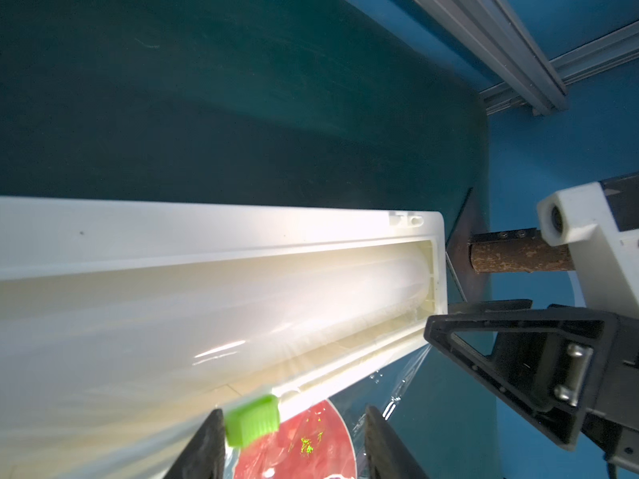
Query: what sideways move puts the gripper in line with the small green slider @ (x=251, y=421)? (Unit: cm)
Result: 1.8 to the left
